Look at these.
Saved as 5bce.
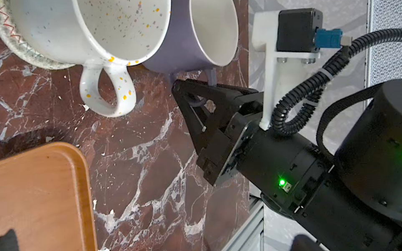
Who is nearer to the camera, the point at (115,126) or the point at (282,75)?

point at (282,75)

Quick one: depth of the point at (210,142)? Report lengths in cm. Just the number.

25.5

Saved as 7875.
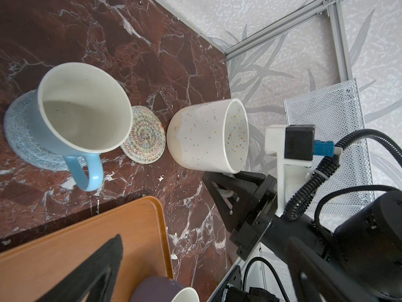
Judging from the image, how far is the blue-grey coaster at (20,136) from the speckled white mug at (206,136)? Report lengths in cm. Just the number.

21.7

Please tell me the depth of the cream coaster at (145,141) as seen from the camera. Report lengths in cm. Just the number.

33.6

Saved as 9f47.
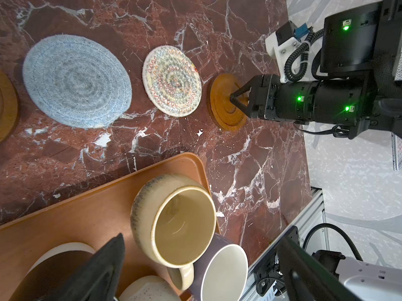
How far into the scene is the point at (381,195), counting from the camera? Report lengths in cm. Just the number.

50.2

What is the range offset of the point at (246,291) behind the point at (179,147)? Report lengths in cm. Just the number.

9.4

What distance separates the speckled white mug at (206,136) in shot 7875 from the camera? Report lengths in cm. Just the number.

19.4

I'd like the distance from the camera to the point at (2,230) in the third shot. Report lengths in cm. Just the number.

17.0

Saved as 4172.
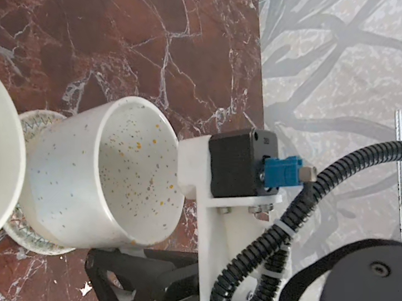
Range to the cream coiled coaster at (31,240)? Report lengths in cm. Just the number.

26.4

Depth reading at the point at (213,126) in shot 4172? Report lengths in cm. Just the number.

52.3

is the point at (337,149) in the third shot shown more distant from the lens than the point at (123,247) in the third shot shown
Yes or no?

Yes.

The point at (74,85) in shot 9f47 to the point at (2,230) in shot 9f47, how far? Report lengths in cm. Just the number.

15.9

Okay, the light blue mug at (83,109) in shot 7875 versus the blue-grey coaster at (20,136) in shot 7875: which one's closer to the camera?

blue-grey coaster

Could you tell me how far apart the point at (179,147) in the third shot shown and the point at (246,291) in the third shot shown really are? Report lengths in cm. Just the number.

34.7

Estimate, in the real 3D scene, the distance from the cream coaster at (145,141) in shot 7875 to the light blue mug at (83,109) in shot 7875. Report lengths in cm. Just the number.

11.7

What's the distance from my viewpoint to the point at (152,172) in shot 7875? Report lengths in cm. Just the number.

34.8

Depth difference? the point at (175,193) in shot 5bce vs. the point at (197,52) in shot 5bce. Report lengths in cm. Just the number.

15.8

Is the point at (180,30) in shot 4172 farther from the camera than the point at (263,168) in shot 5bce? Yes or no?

Yes.

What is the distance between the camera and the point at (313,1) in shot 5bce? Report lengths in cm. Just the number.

58.6

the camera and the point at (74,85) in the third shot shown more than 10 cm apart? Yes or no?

Yes.

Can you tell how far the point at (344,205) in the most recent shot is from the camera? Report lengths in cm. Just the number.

66.4

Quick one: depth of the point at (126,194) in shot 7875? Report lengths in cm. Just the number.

29.9

